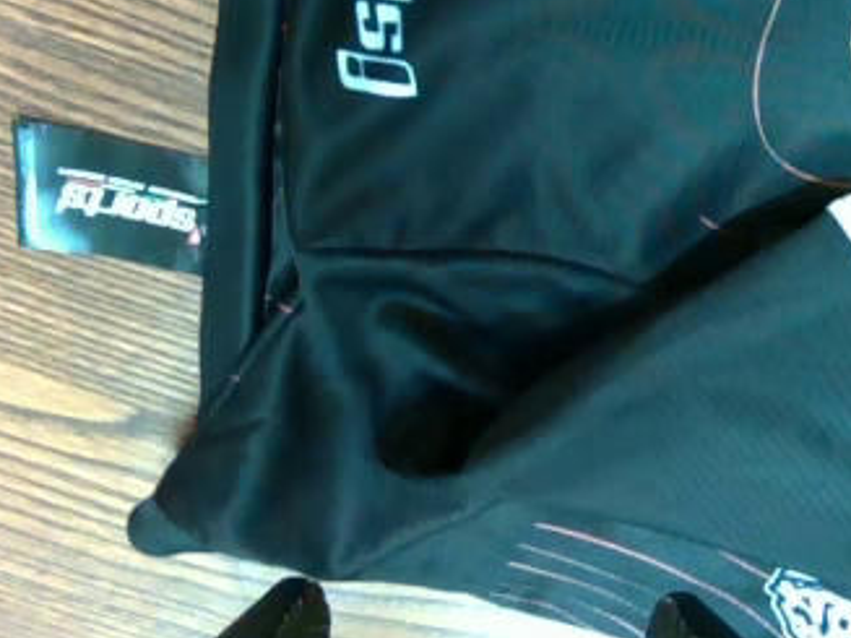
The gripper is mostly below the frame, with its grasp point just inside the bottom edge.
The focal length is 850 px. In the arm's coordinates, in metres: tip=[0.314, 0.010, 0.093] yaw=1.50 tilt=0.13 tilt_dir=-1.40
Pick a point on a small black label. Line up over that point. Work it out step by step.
Small black label: at (110, 191)
Where the gripper would land: (546, 279)
Offset right in the image ≈ -0.099 m
Offset up in the image ≈ 0.012 m
Image right, in the arm's axes = (cos(yaw), sin(yaw)) = (cos(1.50), sin(1.50)) = (0.071, 0.997)
Image up, in the arm's axes = (-sin(yaw), cos(yaw)) = (-0.997, 0.071)
Move = offset right · image right + offset up · image up = -0.099 · (0.071, 0.997) + 0.012 · (-0.997, 0.071) = (-0.019, -0.098) m
Goal = tip + move = (0.314, 0.010) + (-0.019, -0.098) = (0.295, -0.088) m
Length of the move = √((-0.019)² + (-0.098)²) = 0.100 m
Lined up before the move (within 0.02 m)? 0.100 ≥ 0.02, so no
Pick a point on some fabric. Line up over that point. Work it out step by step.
Fabric: at (602, 384)
Where the gripper would land: (546, 279)
Offset right in the image ≈ 0.012 m
Offset up in the image ≈ -0.018 m
Image right, in the arm's axes = (cos(yaw), sin(yaw)) = (cos(1.50), sin(1.50)) = (0.071, 0.997)
Image up, in the arm's axes = (-sin(yaw), cos(yaw)) = (-0.997, 0.071)
Move = offset right · image right + offset up · image up = 0.012 · (0.071, 0.997) + (-0.018) · (-0.997, 0.071) = (0.019, 0.011) m
Goal = tip + move = (0.314, 0.010) + (0.019, 0.011) = (0.333, 0.021) m
Length of the move = √(0.019² + 0.011²) = 0.022 m
Lined up before the move (within 0.02 m)? 0.022 ≥ 0.02, so no
